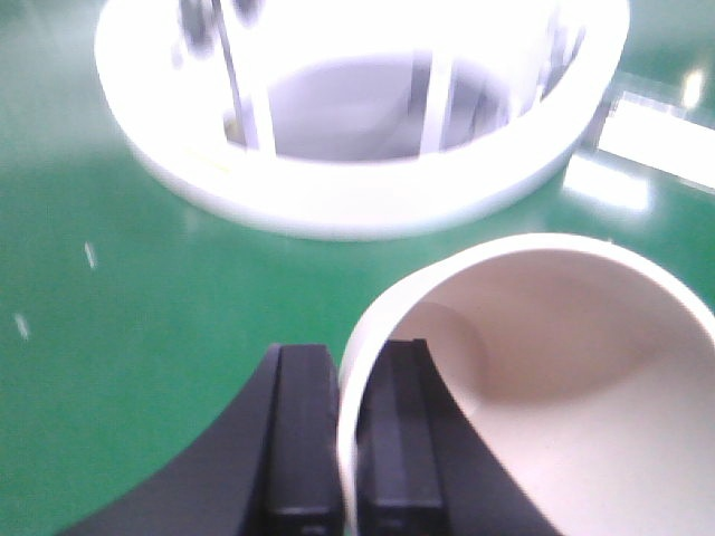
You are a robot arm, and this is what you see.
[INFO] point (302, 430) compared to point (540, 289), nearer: Point (302, 430).
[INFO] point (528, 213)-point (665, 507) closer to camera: Point (665, 507).
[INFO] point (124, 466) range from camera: 37.1 cm.
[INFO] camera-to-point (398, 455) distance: 8.2 cm.
